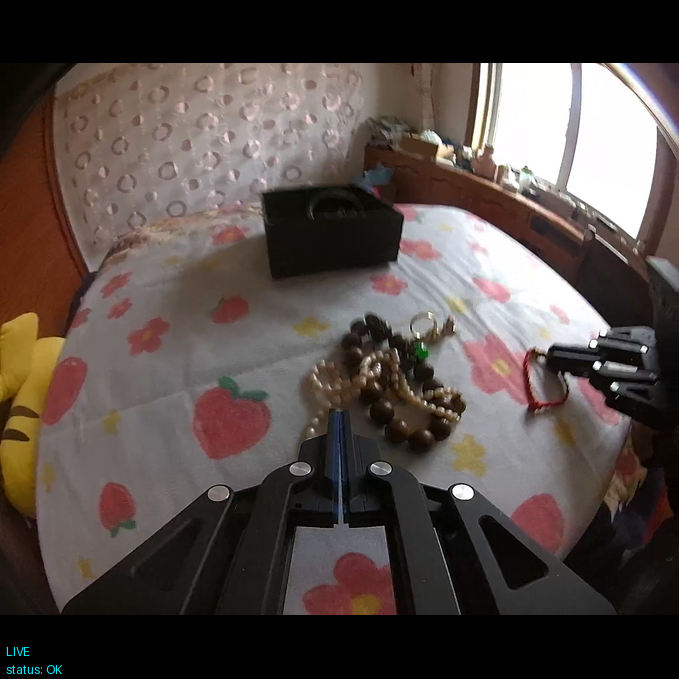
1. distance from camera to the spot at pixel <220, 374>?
Around 6.4 inches.
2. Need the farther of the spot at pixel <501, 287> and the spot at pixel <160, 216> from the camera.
The spot at pixel <160, 216> is the farther one.
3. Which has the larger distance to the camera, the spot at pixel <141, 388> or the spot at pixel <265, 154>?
I think the spot at pixel <265, 154>.
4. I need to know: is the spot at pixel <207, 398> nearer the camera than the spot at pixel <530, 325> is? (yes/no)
Yes
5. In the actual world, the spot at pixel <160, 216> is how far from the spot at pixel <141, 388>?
I'd say 80.7 inches.
